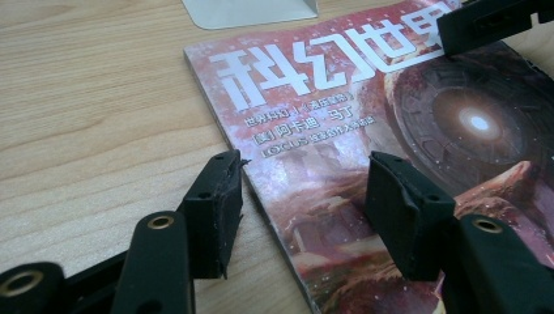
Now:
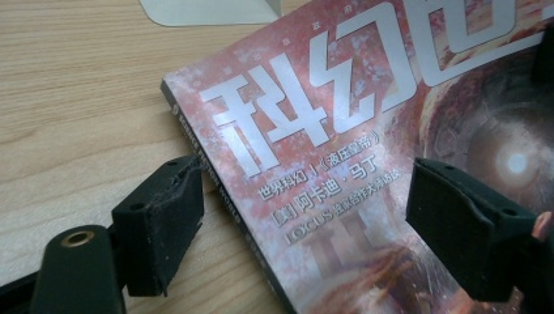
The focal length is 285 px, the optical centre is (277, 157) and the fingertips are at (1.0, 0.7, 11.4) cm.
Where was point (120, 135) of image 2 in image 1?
[167, 122]
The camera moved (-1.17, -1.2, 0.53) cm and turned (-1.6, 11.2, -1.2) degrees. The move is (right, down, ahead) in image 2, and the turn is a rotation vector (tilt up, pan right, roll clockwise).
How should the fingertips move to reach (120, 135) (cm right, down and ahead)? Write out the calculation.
In image 1: (167, 122)
Lens distortion: small
Corrected for the turn = (167, 122) rotated by (1.6, -11.2, 1.2) degrees = (97, 107)
Parallax in y = 107 - 135 = -28 px
Pixels from centre = 107 - 157 = -50 px
Depth = (focal length * move down - pixels from centre * move ahead) / parallax = (285 * (-1.2) - (-50) * 0.53) / (-28) = (-342 - (-26.5)) / (-28) = -315.5 / (-28) = 11.3 cm
Right of the camera = (x - centre x) * depth / focal length = (120 - 277) * 11.3 / 285 = -6.2 cm
Down from the camera = (y - centre y) * depth / focal length = (135 - 157) * 11.3 / 285 = -0.9 cm
From the fingertips = (right, down, depth) - fingertips = (-6.2, -0.9, 11.3) - (1.0, 0.7, 11.4) = (-7.2, -1.6, -0.1) cm
Would the fingertips close on that exact spot? no
